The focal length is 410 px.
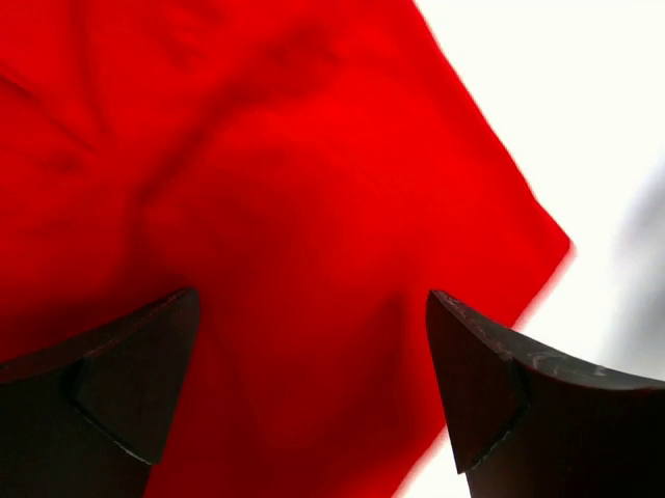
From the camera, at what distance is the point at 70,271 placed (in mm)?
135

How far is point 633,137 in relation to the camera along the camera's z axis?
0.261 m

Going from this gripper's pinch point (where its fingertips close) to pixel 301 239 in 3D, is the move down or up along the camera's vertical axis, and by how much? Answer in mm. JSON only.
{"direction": "up", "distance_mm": 22}

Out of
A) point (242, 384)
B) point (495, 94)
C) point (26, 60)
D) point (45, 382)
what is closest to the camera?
point (45, 382)

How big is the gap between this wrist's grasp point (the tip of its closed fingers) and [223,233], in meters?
0.041

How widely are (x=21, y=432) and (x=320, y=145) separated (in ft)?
0.444

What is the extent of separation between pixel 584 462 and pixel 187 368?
0.117m

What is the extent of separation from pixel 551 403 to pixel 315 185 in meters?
0.121

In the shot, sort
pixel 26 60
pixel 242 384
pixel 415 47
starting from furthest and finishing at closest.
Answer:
1. pixel 415 47
2. pixel 242 384
3. pixel 26 60

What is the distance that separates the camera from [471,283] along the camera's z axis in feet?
0.658

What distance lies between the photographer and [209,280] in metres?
0.155

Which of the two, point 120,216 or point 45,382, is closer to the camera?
point 45,382

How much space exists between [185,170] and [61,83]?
0.046 m

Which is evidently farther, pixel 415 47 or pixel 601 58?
pixel 601 58

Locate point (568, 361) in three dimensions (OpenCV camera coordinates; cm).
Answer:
(4.9, 2.2, 8.2)

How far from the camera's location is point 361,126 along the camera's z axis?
0.176m

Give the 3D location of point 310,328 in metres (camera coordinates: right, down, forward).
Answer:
(-0.006, 0.031, 0.169)

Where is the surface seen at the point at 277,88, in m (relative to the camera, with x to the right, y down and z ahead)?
(-0.018, -0.065, 0.161)

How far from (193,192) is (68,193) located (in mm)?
40

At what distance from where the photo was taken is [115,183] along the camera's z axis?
0.139 m

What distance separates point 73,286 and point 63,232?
1.8 centimetres

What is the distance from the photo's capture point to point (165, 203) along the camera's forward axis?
0.145m

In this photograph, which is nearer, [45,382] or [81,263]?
[45,382]

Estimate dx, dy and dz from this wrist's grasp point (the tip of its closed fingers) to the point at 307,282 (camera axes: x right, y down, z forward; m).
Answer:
(-0.002, -0.004, 0.020)

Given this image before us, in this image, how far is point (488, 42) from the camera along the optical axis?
211mm

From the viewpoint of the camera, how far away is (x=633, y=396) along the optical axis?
0.157 ft

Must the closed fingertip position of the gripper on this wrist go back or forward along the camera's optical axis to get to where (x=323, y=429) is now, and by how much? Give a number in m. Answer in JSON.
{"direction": "forward", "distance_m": 0.022}
